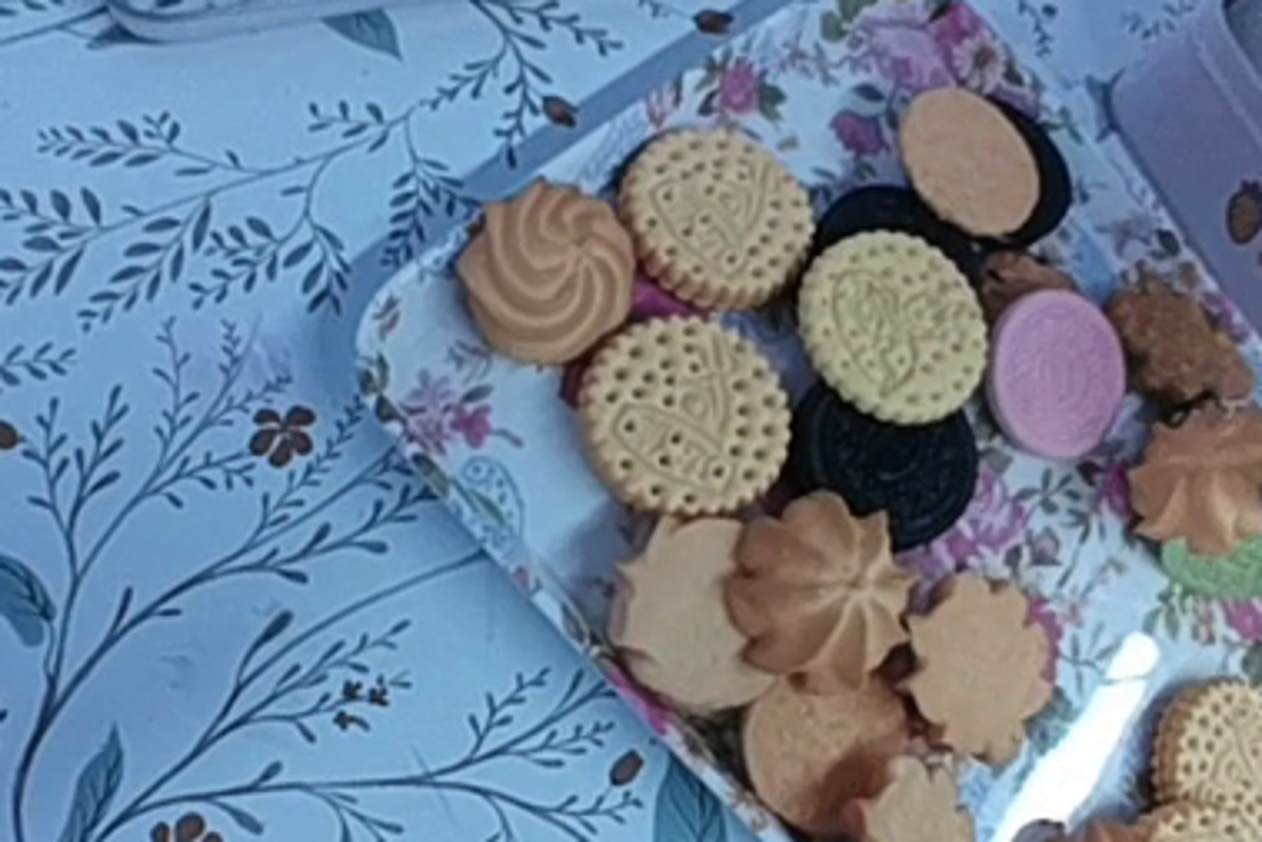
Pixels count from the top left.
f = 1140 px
Which side edge, left or right, would the floral tray at <827, 74> leave the frame through if it took the shortest horizontal path out? -> right
If this photo were rotated a quarter turn clockwise, which part would the golden cookie at <894, 324> end up in, bottom or top? -> bottom
After a horizontal flip (left swapped with right), which half of the image would the golden cookie at <894, 324> be in, right or left? -> left
If I flick the floral tray at <827, 74> sideways toward whichever left-or-right border of the image is closest, does it go left or right? -> right
